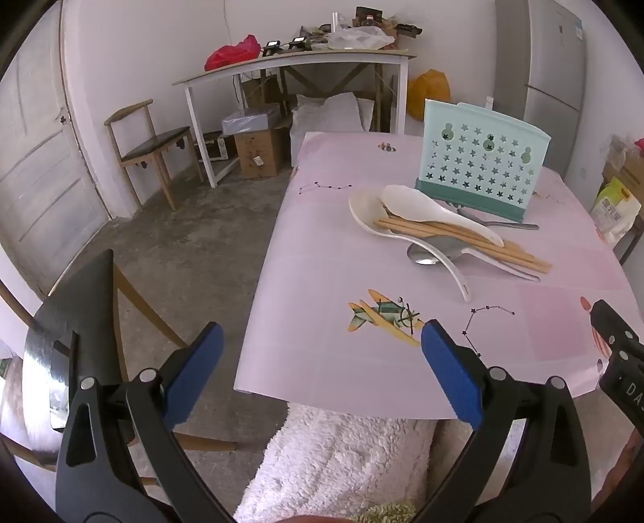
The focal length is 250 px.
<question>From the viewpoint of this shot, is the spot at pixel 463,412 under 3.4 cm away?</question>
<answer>no</answer>
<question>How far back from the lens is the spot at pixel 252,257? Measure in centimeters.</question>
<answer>93.3 cm</answer>
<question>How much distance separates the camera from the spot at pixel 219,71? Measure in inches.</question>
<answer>30.9 in</answer>
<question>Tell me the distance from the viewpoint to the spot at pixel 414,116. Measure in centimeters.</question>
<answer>132.0 cm</answer>
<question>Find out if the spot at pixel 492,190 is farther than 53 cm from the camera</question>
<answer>no</answer>
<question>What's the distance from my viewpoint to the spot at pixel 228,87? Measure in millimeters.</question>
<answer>1529 mm</answer>
